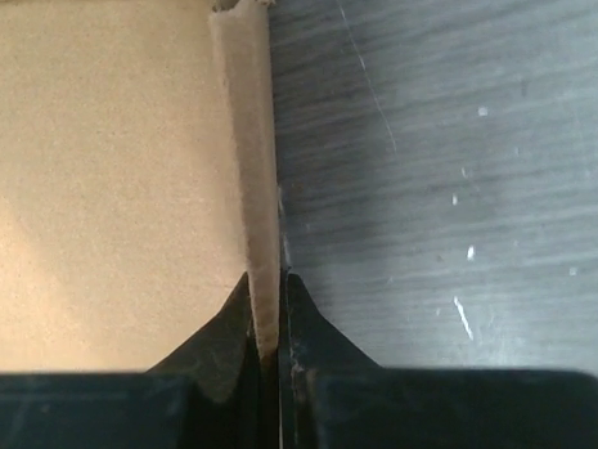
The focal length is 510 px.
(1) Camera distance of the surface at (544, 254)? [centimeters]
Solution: 13.9 centimeters.
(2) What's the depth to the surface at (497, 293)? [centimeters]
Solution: 14.9 centimeters.
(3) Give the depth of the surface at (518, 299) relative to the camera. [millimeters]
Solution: 149 millimeters.
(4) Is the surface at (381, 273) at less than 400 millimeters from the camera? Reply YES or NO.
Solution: YES.
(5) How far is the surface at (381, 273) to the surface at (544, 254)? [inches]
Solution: 1.8 inches.
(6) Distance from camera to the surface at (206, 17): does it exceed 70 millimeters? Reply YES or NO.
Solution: YES.
